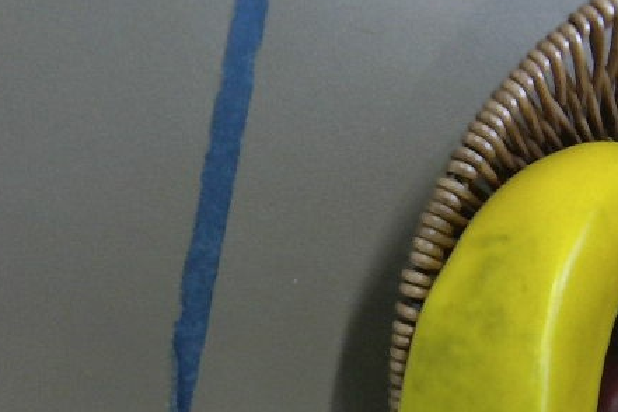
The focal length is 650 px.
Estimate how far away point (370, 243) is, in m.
0.203
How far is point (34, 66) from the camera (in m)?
0.186
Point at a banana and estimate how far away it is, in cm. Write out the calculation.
Pixel: (509, 346)
Edge pixels: (414, 340), (597, 393)
Size in pixels = sqrt((597 - 414)**2 + (393 - 340)**2) = 191 px
Physical size ~ 4.2 cm
Depth = focal length * physical size / size in pixels = 650 * 4.2 / 191 = 14.3 cm
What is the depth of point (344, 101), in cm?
19.9
